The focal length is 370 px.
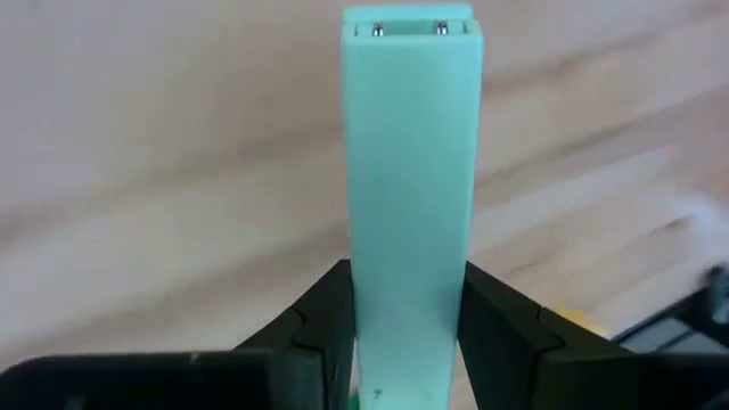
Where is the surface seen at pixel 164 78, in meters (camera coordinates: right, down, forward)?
(-0.071, -0.046, 0.128)

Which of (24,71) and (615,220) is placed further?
(615,220)

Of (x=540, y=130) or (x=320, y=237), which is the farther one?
(x=540, y=130)

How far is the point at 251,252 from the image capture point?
0.16 metres

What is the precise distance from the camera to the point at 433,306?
9.2cm

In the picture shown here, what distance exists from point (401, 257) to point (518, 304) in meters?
0.03

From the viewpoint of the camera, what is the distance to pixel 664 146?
240 millimetres

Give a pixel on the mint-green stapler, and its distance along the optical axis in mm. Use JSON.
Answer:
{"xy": [410, 171], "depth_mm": 77}

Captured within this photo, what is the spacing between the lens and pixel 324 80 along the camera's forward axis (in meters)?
0.15

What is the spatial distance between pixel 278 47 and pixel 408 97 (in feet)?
0.29

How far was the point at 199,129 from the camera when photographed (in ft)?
0.45

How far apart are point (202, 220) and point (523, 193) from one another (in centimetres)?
16.7

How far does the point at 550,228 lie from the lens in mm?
226

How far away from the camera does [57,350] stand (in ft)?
0.48

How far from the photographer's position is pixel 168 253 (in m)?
0.15

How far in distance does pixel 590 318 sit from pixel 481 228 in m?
0.15

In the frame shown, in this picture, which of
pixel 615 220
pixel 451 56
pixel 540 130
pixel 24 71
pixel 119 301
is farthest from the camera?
pixel 615 220

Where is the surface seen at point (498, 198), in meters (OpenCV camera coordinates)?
(0.072, -0.006, 0.203)
